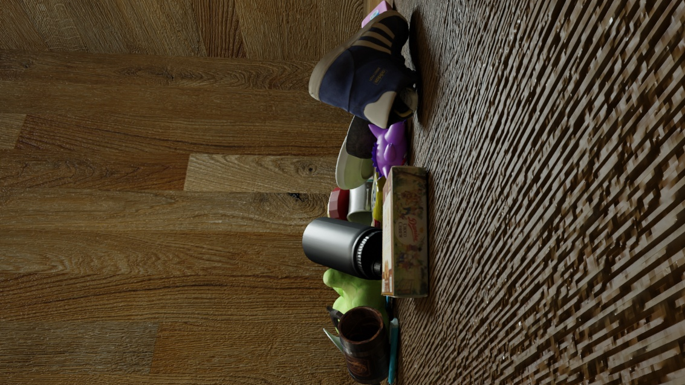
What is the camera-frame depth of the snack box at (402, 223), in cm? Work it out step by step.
Opposite edges: (405, 166), (405, 297)
True size across the line of sight ≈ 16.0 cm
Apparent size = 297 - 166 = 131 px
Focal length ≈ 550 px
Depth = focal length * true size / apparent size = 550 * 16.0 / 131 = 67.2 cm
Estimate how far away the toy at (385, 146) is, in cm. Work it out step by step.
Opposite edges: (385, 128), (385, 177)
True size across the line of sight ≈ 7.2 cm
Apparent size = 177 - 128 = 49 px
Depth = focal length * true size / apparent size = 550 * 7.2 / 49 = 80.8 cm
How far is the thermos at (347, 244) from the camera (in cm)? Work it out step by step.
Opposite edges: (302, 238), (381, 255)
True size across the line of sight ≈ 13.7 cm
Apparent size = sqrt((381 - 302)^2 + (255 - 238)^2) = 81 px
Depth = focal length * true size / apparent size = 550 * 13.7 / 81 = 93.0 cm
